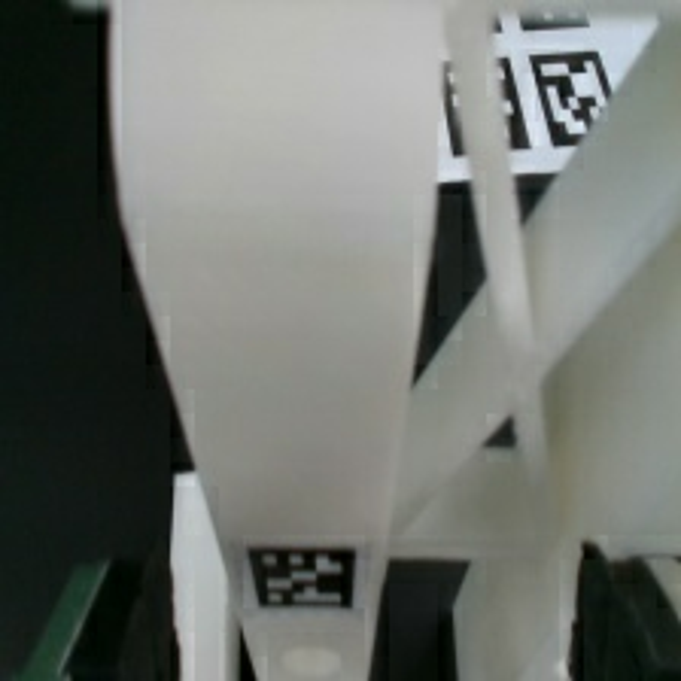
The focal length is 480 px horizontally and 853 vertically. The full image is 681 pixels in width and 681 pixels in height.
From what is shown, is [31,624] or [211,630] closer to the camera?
[211,630]

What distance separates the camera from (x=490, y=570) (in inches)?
6.32

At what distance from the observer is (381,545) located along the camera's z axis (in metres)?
0.087

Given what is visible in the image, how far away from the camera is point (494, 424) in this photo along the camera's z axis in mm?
85

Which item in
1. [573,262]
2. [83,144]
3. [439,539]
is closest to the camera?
[573,262]

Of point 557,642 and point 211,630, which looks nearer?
point 557,642

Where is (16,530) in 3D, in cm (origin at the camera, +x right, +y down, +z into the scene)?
(-14.0, 4.7, 20.5)

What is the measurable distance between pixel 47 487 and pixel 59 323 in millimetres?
51

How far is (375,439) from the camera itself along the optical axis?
6.7 centimetres

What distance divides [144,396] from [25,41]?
18.4cm

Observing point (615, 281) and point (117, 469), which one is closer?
point (615, 281)

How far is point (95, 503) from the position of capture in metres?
0.211

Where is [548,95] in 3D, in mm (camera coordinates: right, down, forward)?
(128, -85, 304)

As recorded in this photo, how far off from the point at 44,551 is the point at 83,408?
39mm

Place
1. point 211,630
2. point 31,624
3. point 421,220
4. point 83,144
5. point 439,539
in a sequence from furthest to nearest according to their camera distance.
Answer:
point 83,144 > point 31,624 > point 211,630 > point 439,539 > point 421,220

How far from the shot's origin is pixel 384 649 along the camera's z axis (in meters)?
0.194

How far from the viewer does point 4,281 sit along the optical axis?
0.247 m

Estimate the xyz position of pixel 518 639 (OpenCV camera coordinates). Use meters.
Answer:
(0.050, 0.049, 0.139)

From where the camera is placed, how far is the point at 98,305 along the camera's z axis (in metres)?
0.244

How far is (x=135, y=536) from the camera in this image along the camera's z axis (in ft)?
0.676

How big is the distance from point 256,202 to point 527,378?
5.0 cm

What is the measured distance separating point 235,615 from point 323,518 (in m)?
0.119

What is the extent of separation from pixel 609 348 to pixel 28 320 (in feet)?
0.839
